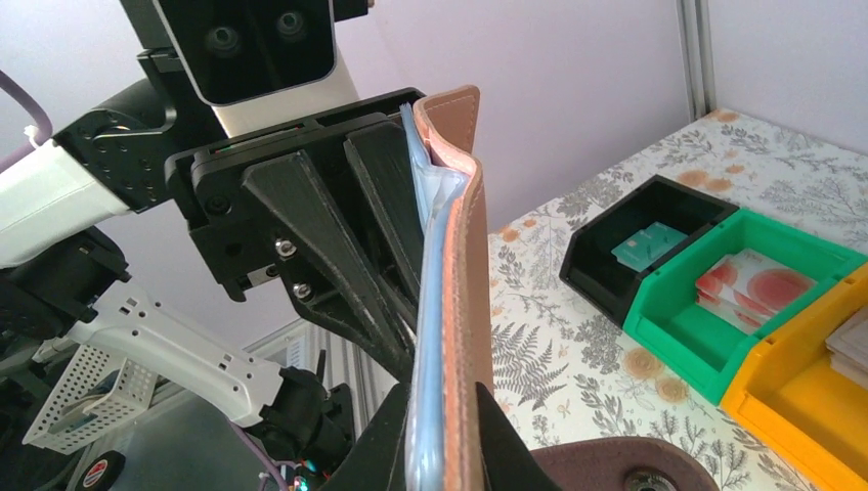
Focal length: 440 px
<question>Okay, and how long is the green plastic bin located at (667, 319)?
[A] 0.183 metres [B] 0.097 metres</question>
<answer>A</answer>
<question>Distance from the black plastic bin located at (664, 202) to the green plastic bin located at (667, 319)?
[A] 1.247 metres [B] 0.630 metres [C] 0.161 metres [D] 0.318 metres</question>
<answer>C</answer>
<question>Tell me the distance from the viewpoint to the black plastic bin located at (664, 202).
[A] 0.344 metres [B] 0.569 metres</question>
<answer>B</answer>
